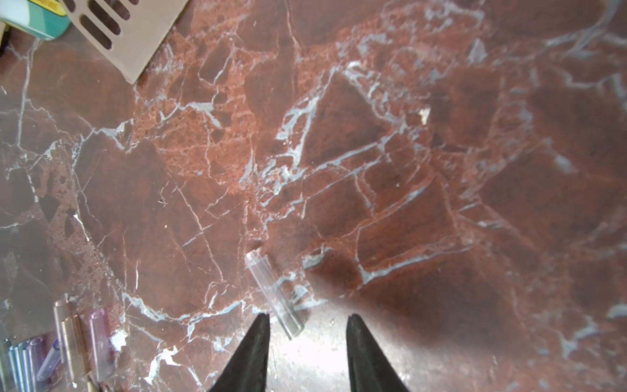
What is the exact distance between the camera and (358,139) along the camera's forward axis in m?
0.108

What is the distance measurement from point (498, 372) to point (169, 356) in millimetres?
190

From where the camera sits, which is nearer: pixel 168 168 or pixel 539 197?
pixel 539 197

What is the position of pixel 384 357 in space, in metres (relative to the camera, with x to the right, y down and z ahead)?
(0.025, 0.047, 0.070)

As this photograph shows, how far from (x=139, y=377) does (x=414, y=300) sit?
0.667 feet

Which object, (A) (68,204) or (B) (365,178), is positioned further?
(A) (68,204)

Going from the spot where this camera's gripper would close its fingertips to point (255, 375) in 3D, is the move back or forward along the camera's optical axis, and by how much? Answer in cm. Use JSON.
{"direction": "back", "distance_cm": 2.6}

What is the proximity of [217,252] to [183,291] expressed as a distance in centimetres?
3.9

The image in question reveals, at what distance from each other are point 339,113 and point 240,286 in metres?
0.108

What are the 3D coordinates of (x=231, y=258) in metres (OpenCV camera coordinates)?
(-0.046, 0.035, 0.135)

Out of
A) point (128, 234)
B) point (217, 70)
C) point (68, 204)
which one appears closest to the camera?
point (217, 70)

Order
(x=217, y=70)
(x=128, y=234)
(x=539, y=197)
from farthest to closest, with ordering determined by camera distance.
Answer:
(x=128, y=234)
(x=217, y=70)
(x=539, y=197)

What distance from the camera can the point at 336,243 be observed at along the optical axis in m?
0.113

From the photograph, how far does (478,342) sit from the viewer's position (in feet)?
0.309

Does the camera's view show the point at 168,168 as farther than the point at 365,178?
Yes

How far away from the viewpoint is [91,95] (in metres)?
0.174

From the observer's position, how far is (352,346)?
0.271 feet

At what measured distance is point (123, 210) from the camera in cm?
16.6

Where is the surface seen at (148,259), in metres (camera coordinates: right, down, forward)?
(-0.114, 0.042, 0.159)

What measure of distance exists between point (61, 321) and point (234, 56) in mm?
247

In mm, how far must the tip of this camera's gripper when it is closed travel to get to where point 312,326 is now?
27

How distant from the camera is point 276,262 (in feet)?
0.409

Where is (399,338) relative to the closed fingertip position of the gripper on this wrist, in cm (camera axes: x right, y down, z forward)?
(4.3, 1.2, 0.9)

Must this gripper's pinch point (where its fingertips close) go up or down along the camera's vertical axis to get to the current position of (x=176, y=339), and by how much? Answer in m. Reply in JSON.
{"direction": "down", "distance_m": 0.041}

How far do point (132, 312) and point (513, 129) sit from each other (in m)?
0.252

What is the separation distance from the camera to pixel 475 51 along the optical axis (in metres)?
0.092

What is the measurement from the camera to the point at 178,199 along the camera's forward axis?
0.148 meters
